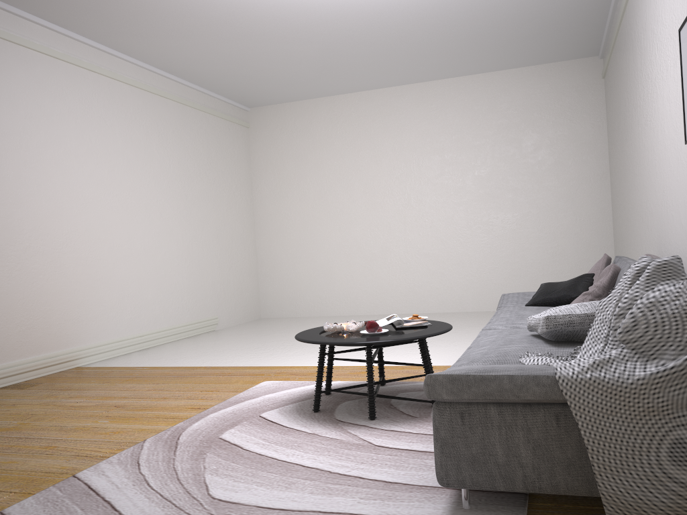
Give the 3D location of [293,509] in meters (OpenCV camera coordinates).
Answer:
(-0.26, 0.90, 2.12)

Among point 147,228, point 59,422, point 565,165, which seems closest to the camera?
point 59,422

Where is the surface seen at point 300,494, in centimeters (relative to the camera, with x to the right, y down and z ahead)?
(-25, 90, 225)

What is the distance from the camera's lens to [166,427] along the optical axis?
333 centimetres

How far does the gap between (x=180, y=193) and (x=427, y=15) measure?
11.8 ft

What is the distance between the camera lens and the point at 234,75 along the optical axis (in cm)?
740

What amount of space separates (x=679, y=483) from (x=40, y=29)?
6.03 m

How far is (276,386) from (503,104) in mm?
5390

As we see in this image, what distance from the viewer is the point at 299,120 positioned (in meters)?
8.83

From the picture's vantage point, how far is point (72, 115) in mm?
5731

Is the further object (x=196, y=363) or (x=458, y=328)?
(x=458, y=328)

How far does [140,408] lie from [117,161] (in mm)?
3381

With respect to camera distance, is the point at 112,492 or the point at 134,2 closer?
the point at 112,492

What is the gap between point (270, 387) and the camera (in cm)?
412

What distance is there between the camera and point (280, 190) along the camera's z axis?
895cm

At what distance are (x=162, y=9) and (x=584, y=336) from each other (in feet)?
15.4

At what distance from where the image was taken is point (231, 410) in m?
3.58

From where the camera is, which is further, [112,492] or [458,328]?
[458,328]

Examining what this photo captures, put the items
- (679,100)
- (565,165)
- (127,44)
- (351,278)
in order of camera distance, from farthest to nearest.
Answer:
(351,278)
(565,165)
(127,44)
(679,100)

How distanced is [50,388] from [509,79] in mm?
6421

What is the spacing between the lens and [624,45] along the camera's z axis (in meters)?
5.51

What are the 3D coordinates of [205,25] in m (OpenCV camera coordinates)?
(-1.57, -2.26, 5.76)

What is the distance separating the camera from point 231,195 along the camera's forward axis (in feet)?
27.8
